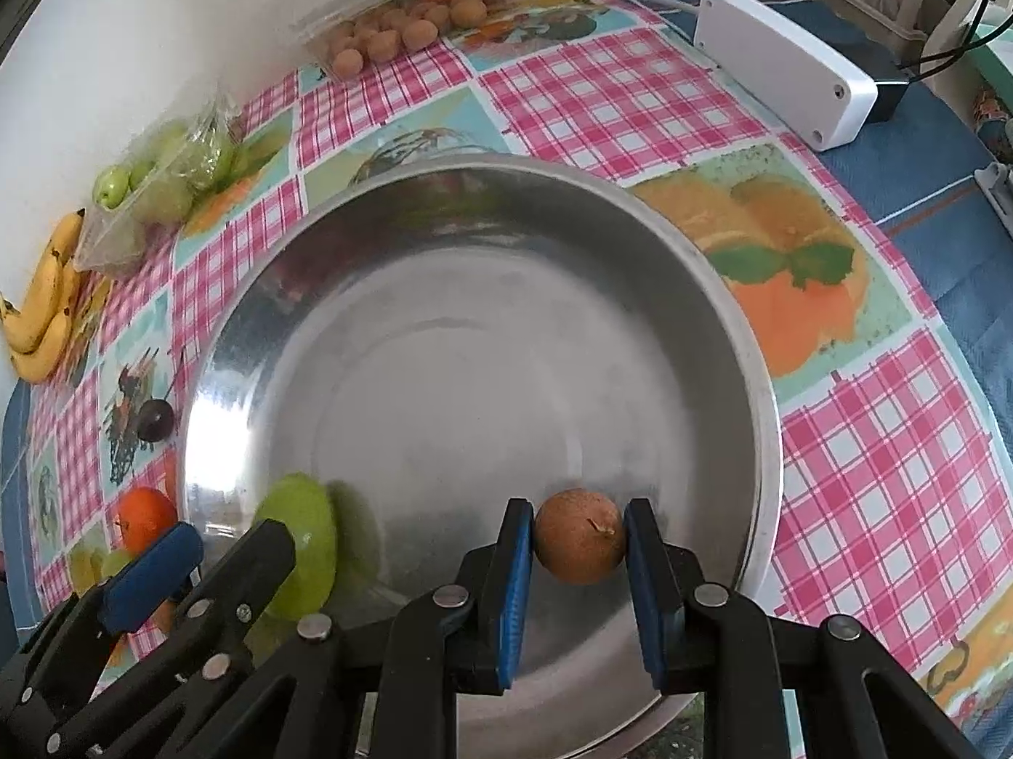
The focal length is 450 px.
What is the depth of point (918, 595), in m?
0.126
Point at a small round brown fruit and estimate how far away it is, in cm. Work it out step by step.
Pixel: (580, 535)
Edges: (578, 486), (578, 585)
Span in the image = 585 - 486 = 99 px
Physical span: about 2.6 cm
Depth = focal length * physical span / span in the image = 450 * 2.6 / 99 = 11.8 cm
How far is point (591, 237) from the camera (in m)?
0.160
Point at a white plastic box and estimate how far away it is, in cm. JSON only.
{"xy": [783, 67], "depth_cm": 16.9}
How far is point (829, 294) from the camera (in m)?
0.165
